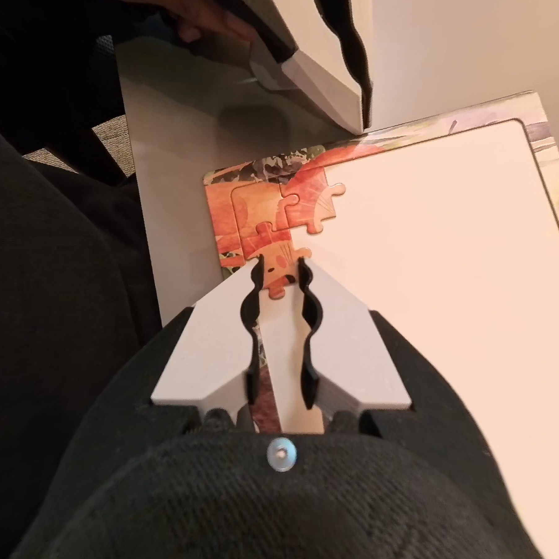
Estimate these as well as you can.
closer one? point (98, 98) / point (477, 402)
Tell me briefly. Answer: Closer: point (477, 402)
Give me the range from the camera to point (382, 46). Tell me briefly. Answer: The depth is 16.8 cm.
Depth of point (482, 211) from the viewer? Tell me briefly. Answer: Looks like 15.2 cm.
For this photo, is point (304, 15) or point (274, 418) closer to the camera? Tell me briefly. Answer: Point (304, 15), by the look of it.
